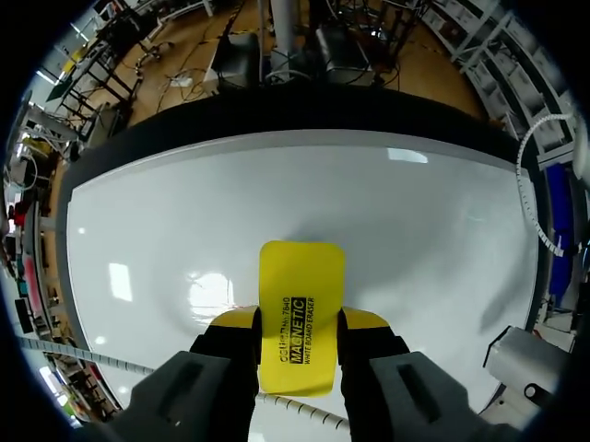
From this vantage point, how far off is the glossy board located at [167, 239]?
15.2 cm.
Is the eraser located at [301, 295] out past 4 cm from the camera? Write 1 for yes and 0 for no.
1
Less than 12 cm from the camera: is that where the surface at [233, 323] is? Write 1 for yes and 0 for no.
1
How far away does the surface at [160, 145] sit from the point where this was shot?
15.8 cm.
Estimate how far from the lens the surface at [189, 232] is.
15.2 cm.
